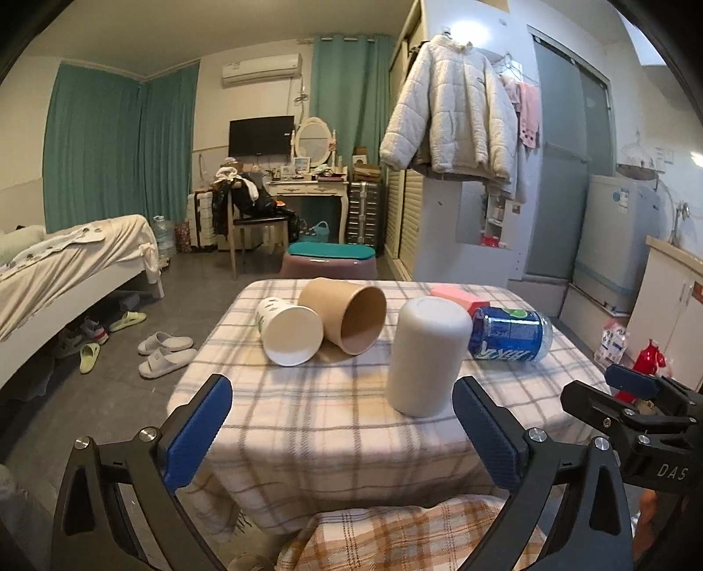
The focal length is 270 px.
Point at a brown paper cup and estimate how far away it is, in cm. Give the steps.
Location: (360, 322)
Opposite edges: (310, 282), (379, 333)
Span in pixels = √((379 - 310)² + (333 - 282)²) = 86 px
Real span ≈ 11.2 cm
Depth = focal length · real span / span in pixels = 270 · 11.2 / 86 = 35.2 cm
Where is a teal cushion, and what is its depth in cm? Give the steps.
Location: (301, 248)
Opposite edges: (288, 248), (374, 252)
Span in pixels = √((374 - 288)² + (252 - 248)²) = 86 px
Real span ≈ 30.4 cm
Depth = focal length · real span / span in pixels = 270 · 30.4 / 86 = 95.4 cm
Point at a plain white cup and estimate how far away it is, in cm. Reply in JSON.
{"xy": [291, 332], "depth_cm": 29.0}
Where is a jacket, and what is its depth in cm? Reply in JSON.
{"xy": [452, 90], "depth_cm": 83.6}
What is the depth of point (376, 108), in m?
2.211
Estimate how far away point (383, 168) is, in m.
2.414
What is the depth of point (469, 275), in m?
1.369
